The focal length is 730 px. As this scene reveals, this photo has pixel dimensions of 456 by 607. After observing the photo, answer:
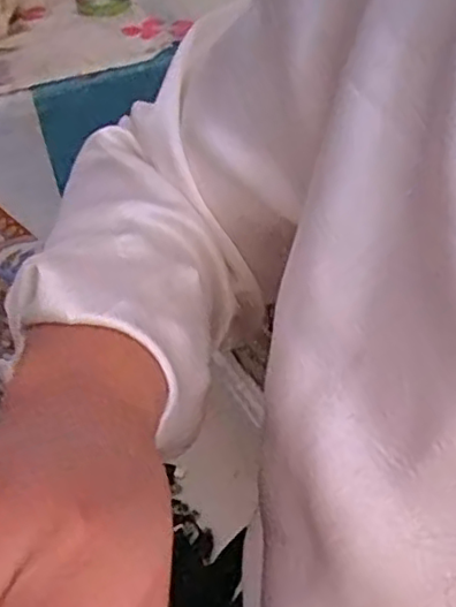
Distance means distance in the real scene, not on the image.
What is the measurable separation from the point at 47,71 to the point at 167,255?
1.573 feet

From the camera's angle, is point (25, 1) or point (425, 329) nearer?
point (425, 329)

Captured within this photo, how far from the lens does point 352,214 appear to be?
24.6 cm

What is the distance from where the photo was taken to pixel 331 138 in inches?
9.90

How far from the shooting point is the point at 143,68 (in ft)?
2.441

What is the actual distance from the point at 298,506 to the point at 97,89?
0.589 meters

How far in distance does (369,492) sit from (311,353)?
0.188ft

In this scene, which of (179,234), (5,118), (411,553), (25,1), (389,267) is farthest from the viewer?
(25,1)

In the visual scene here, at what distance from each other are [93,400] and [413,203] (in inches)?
4.79

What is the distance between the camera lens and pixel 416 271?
22.7cm

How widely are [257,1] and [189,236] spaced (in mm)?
104

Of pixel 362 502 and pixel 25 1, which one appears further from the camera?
pixel 25 1

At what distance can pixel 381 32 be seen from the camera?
23.2 cm

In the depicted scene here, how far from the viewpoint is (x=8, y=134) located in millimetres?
706

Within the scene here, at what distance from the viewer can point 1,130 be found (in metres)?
0.699

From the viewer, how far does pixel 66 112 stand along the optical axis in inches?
28.72

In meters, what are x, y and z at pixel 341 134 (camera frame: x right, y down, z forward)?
(0.038, -0.057, 0.248)

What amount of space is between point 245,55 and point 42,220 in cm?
54.5

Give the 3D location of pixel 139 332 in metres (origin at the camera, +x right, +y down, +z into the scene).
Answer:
(-0.033, 0.011, 0.269)

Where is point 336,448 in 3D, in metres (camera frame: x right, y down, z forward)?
(0.035, 0.047, 0.235)

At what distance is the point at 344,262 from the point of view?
25.0cm

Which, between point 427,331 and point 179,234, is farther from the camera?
point 179,234

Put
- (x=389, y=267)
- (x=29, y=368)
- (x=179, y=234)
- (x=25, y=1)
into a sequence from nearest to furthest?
1. (x=389, y=267)
2. (x=29, y=368)
3. (x=179, y=234)
4. (x=25, y=1)
